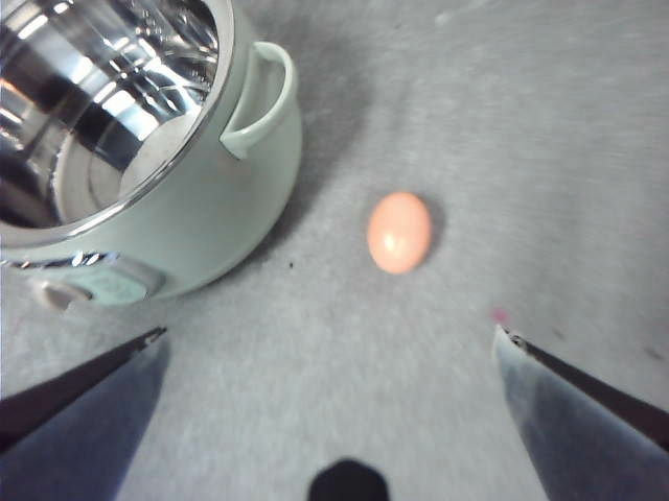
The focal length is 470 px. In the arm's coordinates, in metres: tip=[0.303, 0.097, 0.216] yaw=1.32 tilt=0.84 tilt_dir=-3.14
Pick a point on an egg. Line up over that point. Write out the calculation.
Egg: pixel (398, 231)
Where the gripper would land: (419, 412)
Error right in the picture ≈ -0.002 m
Error up in the picture ≈ 0.112 m
Picture right, in the arm's axes = (cos(yaw), sin(yaw)) = (cos(1.32), sin(1.32)) = (0.248, 0.969)
Picture up, in the arm's axes = (-sin(yaw), cos(yaw)) = (-0.969, 0.248)
Move = error right × picture right + error up × picture up = -0.002 × (0.248, 0.969) + 0.112 × (-0.969, 0.248) = (-0.109, 0.026) m
Goal = tip + move = (0.303, 0.097) + (-0.109, 0.026) = (0.194, 0.123) m
Distance to move = √((-0.109)² + 0.026²) = 0.112 m
Lined up before the move (within 0.02 m)? 0.112 ≥ 0.02, so no
